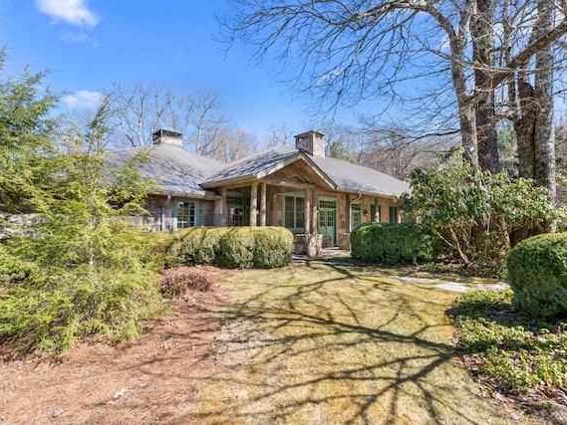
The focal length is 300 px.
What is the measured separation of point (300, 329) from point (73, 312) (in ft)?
10.2

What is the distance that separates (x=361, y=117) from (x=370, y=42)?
2.31m

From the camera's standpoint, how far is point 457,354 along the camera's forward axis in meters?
3.55

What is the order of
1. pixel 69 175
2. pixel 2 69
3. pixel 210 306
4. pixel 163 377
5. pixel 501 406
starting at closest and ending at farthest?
pixel 501 406 → pixel 163 377 → pixel 69 175 → pixel 210 306 → pixel 2 69

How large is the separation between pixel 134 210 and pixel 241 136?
103ft

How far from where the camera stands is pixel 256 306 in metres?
5.42

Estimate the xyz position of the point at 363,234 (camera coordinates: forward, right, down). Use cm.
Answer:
(1010, 273, 75)

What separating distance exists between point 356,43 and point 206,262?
23.8ft

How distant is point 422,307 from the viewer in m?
5.17

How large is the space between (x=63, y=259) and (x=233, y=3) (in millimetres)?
6736

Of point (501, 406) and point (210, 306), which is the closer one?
point (501, 406)

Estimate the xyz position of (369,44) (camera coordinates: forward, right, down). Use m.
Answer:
(7.40, 2.15, -4.22)

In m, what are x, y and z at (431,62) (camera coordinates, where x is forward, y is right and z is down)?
(6.18, 3.11, -3.15)

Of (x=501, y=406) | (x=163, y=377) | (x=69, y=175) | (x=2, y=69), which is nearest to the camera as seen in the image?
(x=501, y=406)

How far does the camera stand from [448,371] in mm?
3221

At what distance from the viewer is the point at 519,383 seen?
114 inches

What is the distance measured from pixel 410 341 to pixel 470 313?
161cm

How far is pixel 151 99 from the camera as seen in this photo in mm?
28629

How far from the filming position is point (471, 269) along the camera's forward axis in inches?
321

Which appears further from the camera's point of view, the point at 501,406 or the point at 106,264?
the point at 106,264

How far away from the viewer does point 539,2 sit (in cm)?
526

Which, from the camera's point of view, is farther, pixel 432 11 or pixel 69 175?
pixel 432 11

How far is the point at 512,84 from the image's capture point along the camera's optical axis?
27.6ft
